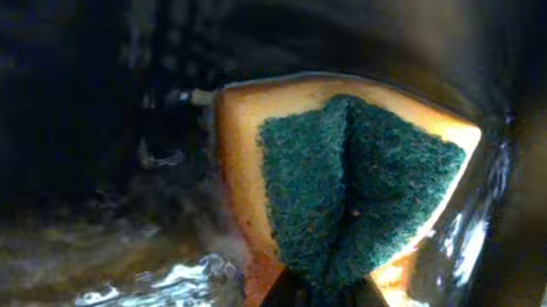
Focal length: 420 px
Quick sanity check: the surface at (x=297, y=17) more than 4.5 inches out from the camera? no
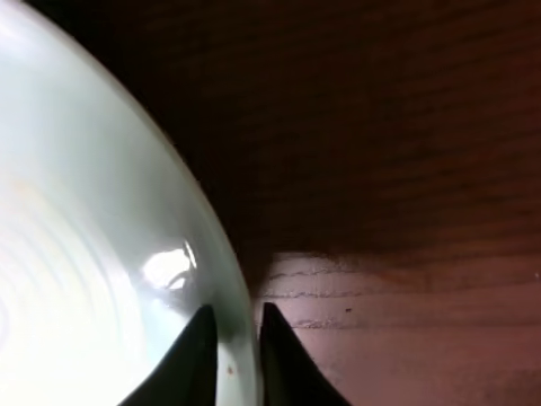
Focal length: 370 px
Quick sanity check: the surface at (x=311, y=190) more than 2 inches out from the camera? yes
